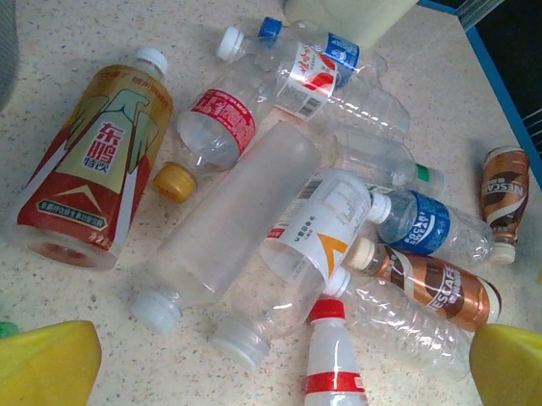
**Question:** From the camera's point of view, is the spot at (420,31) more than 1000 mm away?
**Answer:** No

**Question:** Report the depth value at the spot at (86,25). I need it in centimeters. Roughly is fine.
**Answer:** Around 35 cm

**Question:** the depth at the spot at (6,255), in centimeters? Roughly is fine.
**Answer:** Around 26 cm

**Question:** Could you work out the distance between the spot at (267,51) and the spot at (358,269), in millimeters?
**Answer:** Around 235 mm

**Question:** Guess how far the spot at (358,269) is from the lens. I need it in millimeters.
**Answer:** Around 373 mm

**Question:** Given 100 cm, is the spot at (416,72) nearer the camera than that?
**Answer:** Yes

